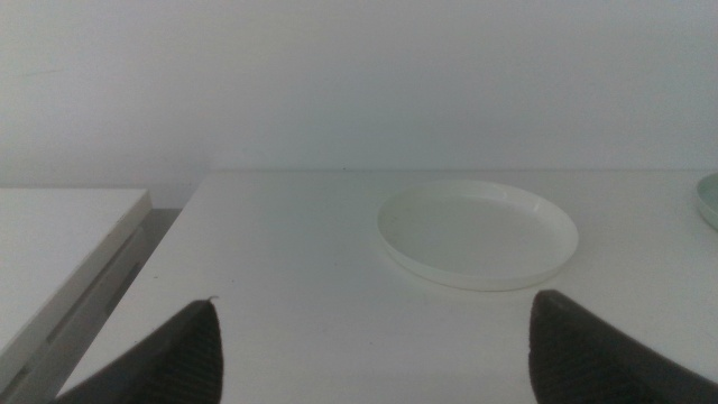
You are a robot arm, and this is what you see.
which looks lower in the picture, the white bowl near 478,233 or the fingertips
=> The fingertips are lower in the picture.
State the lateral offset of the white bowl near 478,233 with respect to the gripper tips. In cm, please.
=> That's 11.2 cm to the right.
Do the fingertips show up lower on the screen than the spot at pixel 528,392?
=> No.
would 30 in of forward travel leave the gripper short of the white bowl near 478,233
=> No.
